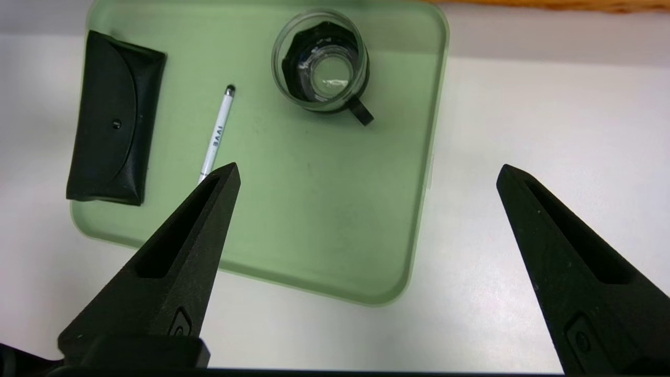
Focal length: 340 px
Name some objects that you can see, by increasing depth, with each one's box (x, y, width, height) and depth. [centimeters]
- glass cup: [272, 9, 102, 116]; 30.2 cm
- green tray: [71, 0, 378, 305]; 31.9 cm
- black leather pouch: [66, 31, 100, 174]; 33.3 cm
- white stylus pen: [198, 85, 37, 99]; 33.6 cm

